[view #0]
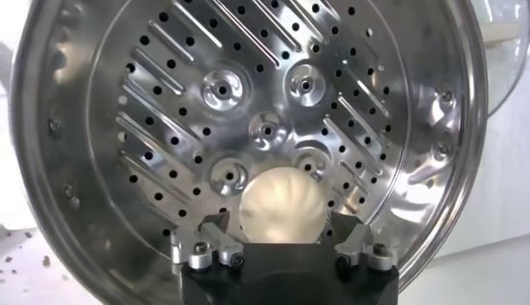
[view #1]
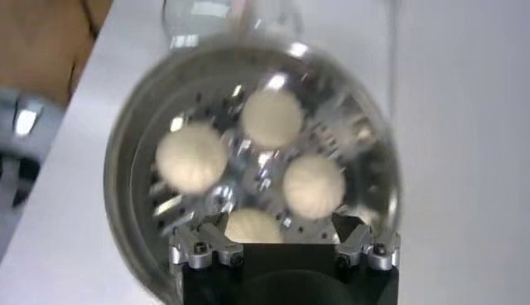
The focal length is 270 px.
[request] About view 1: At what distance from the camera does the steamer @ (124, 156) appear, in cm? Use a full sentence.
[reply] From the lens, the steamer @ (124, 156) is about 25.6 centimetres away.
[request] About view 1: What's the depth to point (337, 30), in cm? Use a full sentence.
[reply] Measured from the camera, point (337, 30) is 60.5 centimetres away.
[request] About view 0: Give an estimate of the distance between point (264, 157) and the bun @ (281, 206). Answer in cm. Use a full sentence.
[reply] The segment joining point (264, 157) and the bun @ (281, 206) has a length of 4.8 centimetres.
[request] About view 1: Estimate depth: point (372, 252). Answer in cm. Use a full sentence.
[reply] From the lens, point (372, 252) is about 15.4 centimetres away.
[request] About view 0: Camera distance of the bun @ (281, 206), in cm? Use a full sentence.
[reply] The bun @ (281, 206) sits 21.5 centimetres from the camera.
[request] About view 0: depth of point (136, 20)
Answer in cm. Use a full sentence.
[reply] Judging by eye, point (136, 20) is 19.4 centimetres from the camera.
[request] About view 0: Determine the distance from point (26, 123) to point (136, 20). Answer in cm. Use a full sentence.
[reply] The vector from point (26, 123) to point (136, 20) has a length of 10.2 centimetres.
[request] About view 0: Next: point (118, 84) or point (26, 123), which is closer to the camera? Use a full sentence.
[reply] Of point (118, 84) and point (26, 123), the camera is closer to point (26, 123).
